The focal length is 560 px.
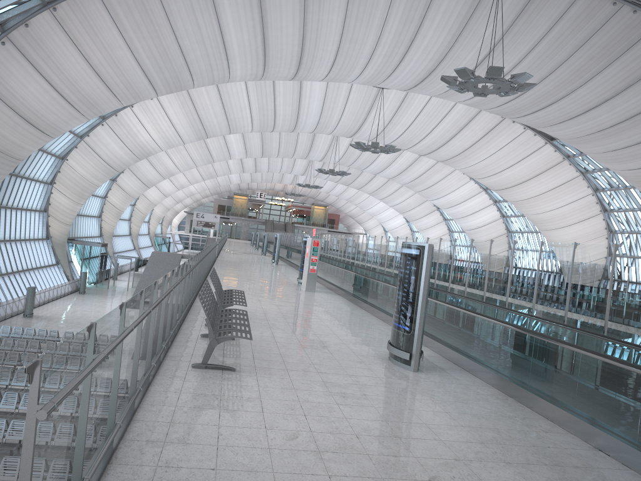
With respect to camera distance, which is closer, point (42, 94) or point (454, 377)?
point (454, 377)

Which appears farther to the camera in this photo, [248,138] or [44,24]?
[248,138]

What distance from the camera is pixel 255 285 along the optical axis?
60.6 feet

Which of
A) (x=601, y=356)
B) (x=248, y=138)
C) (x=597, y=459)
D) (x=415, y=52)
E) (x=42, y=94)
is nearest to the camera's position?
(x=597, y=459)

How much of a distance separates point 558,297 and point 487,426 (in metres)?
4.17

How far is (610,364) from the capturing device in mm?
5652

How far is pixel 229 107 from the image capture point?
4490cm

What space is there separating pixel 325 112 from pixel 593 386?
4269cm

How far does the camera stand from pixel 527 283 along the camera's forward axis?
403 inches

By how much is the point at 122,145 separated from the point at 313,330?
38.9 m

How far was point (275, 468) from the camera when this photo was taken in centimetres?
415

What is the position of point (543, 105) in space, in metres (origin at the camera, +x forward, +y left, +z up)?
(33.09, -13.30, 8.04)

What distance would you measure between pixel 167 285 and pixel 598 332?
6192 millimetres

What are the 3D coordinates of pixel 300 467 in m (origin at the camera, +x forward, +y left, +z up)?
(4.22, 0.15, -1.73)

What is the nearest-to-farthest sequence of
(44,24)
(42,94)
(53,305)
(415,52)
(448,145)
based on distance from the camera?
(44,24) → (42,94) → (415,52) → (53,305) → (448,145)

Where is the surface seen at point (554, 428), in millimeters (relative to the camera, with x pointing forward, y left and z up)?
(6068, -2556, -2056)

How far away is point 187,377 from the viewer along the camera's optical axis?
6.34 metres

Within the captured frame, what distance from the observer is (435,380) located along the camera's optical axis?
771 cm

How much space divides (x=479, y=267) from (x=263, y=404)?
7.86 metres

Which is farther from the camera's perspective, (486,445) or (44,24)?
(44,24)

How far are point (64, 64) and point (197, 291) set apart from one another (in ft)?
56.5

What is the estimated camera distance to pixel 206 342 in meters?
8.42

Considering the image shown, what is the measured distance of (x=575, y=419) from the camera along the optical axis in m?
5.93
